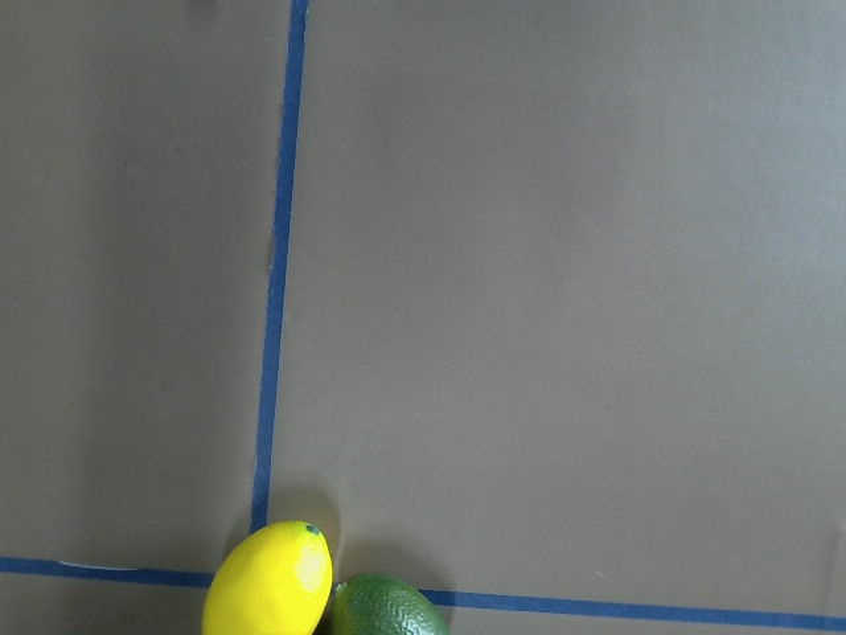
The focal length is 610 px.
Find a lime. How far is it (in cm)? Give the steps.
Location: (385, 613)
Opposite edges: (329, 604), (432, 604)
Span in pixels = 432 - 329 = 103 px
Physical span: about 6.0 cm
Distance = focal length * physical span / span in pixels = 610 * 6.0 / 103 = 35.5 cm
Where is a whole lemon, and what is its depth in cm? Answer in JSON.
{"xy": [271, 582], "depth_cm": 32.7}
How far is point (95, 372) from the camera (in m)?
0.37
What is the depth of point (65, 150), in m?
0.35
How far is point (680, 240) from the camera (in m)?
0.37
